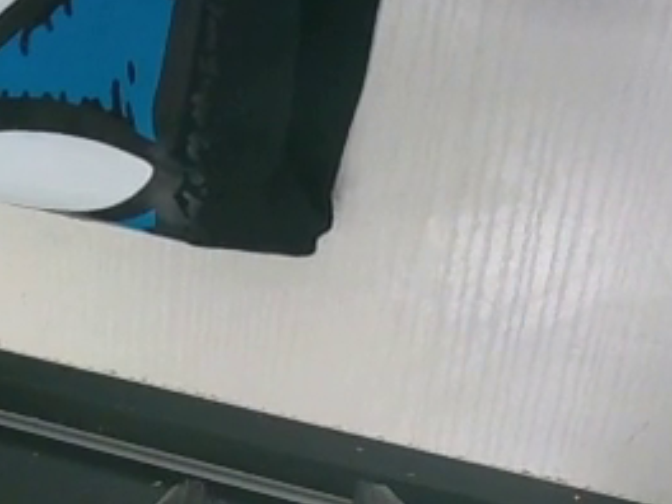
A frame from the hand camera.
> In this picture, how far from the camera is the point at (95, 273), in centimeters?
The point at (95, 273) sits about 32.7 cm away.
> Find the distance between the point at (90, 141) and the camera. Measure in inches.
Roughly 10.1 in.
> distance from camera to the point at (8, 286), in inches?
Roughly 13.3 in.
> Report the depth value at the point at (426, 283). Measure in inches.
11.8 in or so.
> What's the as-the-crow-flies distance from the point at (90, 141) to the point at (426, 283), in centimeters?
Around 10.7 cm.
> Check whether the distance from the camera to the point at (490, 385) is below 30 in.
Yes
